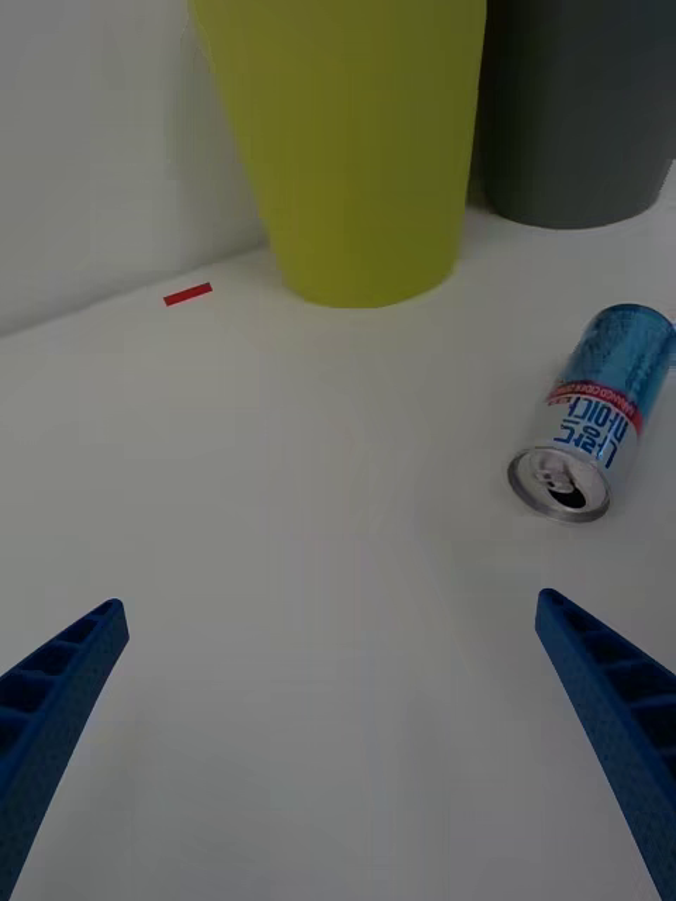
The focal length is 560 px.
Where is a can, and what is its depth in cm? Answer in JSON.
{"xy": [590, 430], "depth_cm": 26.4}
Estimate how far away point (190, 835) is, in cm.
21.5
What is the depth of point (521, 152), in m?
0.46
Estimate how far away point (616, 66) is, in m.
0.39
